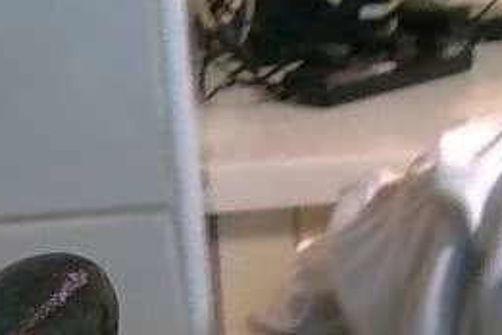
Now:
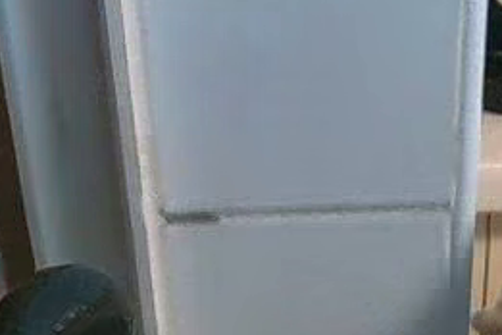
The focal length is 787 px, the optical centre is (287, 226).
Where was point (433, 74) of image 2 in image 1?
[130, 71]
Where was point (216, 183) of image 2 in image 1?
out of view
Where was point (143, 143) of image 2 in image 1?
out of view
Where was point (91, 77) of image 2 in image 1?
out of view
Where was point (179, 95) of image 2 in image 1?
out of view
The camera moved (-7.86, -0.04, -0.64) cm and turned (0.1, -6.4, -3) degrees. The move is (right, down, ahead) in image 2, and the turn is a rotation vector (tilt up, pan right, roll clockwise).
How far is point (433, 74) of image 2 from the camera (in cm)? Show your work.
Match in image 1: (130, 71)
Lens distortion: small
With the camera's turn undone = (130, 71) rotated by (-0.1, 6.4, 3) degrees = (228, 69)
Disparity in x = 228 − 433 = -205 px
Pixels from centre = 228 − 287 = -59 px
Depth = (focal length × move right − pixels from centre × move ahead) ÷ disparity = (787 × (-7.86) − (-59) × (-0.64)) ÷ (-205) = (-6185.82 − 37.76) ÷ (-205) = -6223.58 ÷ (-205) = 30.4 cm
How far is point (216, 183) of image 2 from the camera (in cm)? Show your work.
Match in image 1: out of view, so can't triangulate
Depth by eye ≈ 31.6 cm
